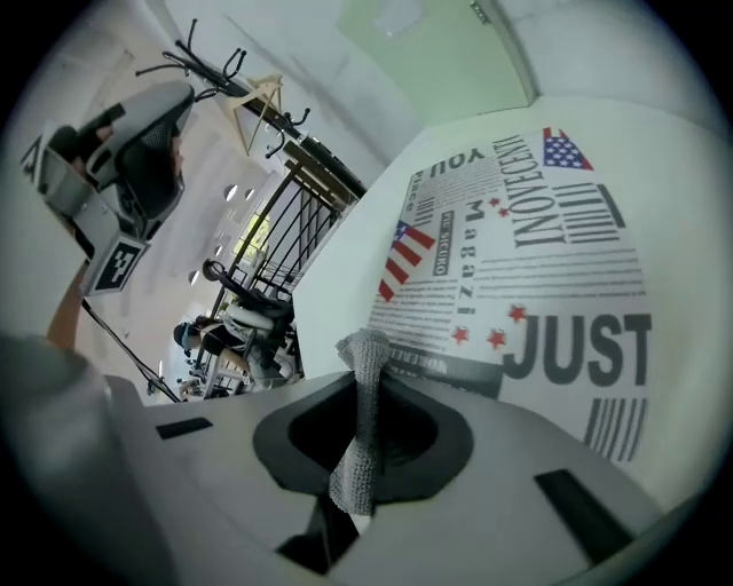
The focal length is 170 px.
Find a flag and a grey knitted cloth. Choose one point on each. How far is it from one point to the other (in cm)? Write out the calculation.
Flag: pixel (410, 245), depth ~ 14.5 cm
Grey knitted cloth: pixel (364, 350), depth ~ 10.0 cm
Offset across the image ~ 8.4 cm
Depth offset = 14.5 - 10.0 = 4.5 cm
Distance = sqrt(offset across the image**2 + depth offset**2) = sqrt(8.4**2 + 4.5**2) = 9.5 cm
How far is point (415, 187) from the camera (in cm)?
17.8
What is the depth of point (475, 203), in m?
0.112
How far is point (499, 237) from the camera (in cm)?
9.0
